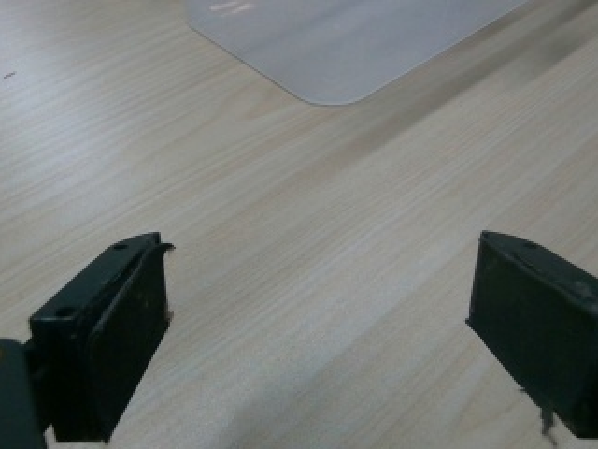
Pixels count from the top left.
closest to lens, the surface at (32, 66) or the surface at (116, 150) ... the surface at (116, 150)
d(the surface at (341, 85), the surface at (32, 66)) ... 0.211 m
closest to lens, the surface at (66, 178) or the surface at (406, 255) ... the surface at (406, 255)
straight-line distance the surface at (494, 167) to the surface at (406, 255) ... 0.074 m
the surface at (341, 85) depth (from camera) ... 0.252 m
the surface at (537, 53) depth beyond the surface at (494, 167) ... 0.069 m
